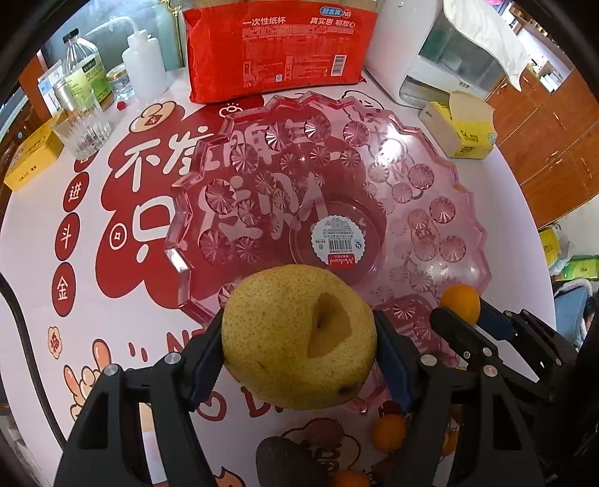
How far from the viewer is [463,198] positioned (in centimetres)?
19.1

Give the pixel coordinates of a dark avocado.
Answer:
[288,464]

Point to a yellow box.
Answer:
[31,157]

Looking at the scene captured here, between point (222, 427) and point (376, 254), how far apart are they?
22.3 cm

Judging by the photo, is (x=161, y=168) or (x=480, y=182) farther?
(x=480, y=182)

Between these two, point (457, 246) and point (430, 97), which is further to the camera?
point (430, 97)

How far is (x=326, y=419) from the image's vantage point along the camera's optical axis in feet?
0.558

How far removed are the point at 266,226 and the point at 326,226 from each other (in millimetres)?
58

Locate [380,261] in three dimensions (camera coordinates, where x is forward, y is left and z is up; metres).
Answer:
(0.222, -0.083, -0.007)

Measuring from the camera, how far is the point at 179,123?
0.804ft

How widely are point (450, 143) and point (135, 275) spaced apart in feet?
1.518

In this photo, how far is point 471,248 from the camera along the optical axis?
180 mm

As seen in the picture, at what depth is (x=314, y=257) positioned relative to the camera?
0.212 meters

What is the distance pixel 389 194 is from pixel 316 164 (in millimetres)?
88

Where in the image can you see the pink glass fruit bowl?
[429, 179]

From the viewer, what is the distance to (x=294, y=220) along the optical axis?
0.726 ft

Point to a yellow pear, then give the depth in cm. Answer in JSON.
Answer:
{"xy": [295, 336], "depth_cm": 7.5}

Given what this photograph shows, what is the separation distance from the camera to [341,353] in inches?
3.18

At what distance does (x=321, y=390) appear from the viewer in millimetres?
73

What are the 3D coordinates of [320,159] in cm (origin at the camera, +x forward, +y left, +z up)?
(23.0, -2.4, 10.0)

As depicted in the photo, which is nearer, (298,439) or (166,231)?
(298,439)
